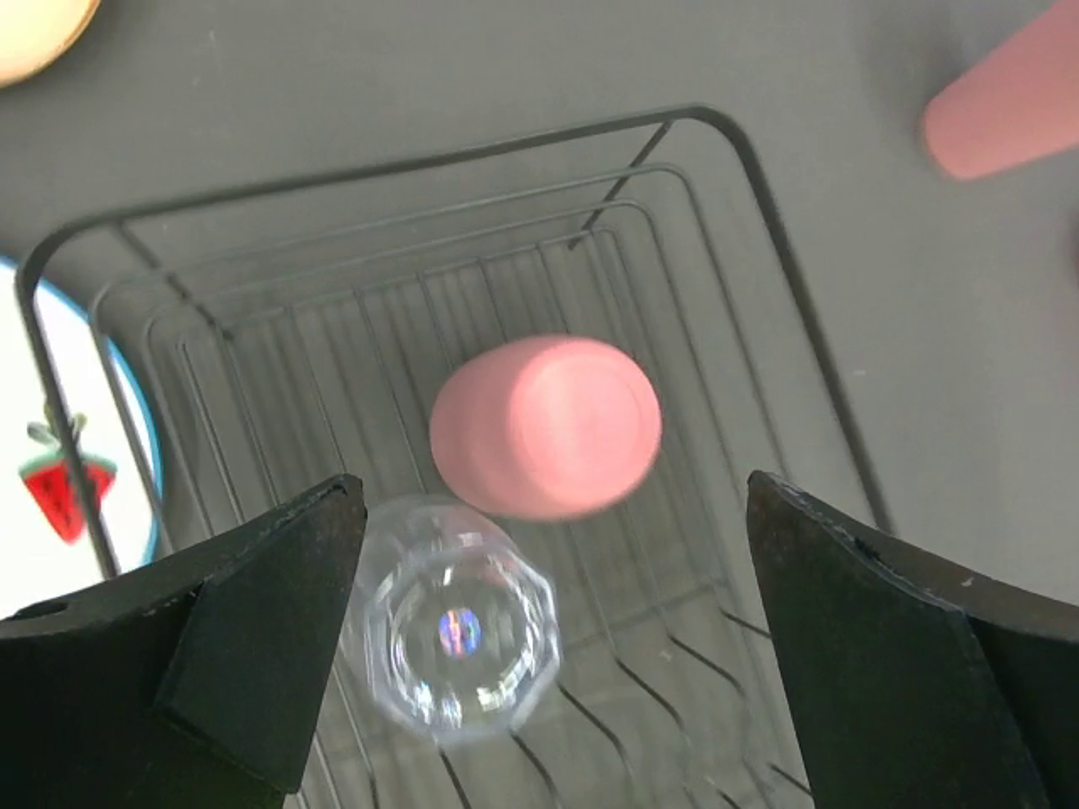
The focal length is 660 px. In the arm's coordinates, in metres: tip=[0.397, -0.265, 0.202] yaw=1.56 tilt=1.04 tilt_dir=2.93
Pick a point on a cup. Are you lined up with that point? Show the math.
Cup: pixel (545, 425)
Where the gripper would land, going straight down: (478, 493)
Gap right in the image ≈ 0.013 m
Gap up in the image ≈ 0.020 m
Image right, in the arm's axes = (cos(yaw), sin(yaw)) = (cos(1.56), sin(1.56)) = (0.011, 1.000)
Image up, in the arm's axes = (-sin(yaw), cos(yaw)) = (-1.000, 0.011)
Move = gap right · image right + gap up · image up = 0.013 · (0.011, 1.000) + 0.020 · (-1.000, 0.011) = (-0.020, 0.013) m
New position = tip + move = (0.397, -0.265) + (-0.020, 0.013) = (0.377, -0.252) m
Distance to move = √((-0.020)² + 0.013²) = 0.024 m
Lined up (within 0.02 m)? 0.024 ≥ 0.02, so no
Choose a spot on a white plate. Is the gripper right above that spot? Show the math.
White plate: pixel (42, 565)
Where the gripper would land, going straight down: (478, 493)
Gap right in the image ≈ -0.162 m
Gap up in the image ≈ -0.029 m
Image right, in the arm's axes = (cos(yaw), sin(yaw)) = (cos(1.56), sin(1.56)) = (0.011, 1.000)
Image up, in the arm's axes = (-sin(yaw), cos(yaw)) = (-1.000, 0.011)
Move = gap right · image right + gap up · image up = -0.162 · (0.011, 1.000) + (-0.029) · (-1.000, 0.011) = (0.027, -0.162) m
New position = tip + move = (0.397, -0.265) + (0.027, -0.162) = (0.424, -0.427) m
Distance to move = √(0.027² + (-0.162)²) = 0.164 m
Lined up (within 0.02 m)? 0.164 ≥ 0.02, so no
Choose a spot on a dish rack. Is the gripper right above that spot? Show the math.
Dish rack: pixel (294, 316)
Where the gripper would land, going straight down: (478, 493)
Gap right in the image ≈ -0.071 m
Gap up in the image ≈ 0.082 m
Image right, in the arm's axes = (cos(yaw), sin(yaw)) = (cos(1.56), sin(1.56)) = (0.011, 1.000)
Image up, in the arm's axes = (-sin(yaw), cos(yaw)) = (-1.000, 0.011)
Move = gap right · image right + gap up · image up = -0.071 · (0.011, 1.000) + 0.082 · (-1.000, 0.011) = (-0.083, -0.070) m
New position = tip + move = (0.397, -0.265) + (-0.083, -0.070) = (0.314, -0.335) m
Distance to move = √((-0.083)² + (-0.070)²) = 0.109 m
Lined up (within 0.02 m)? 0.109 ≥ 0.02, so no
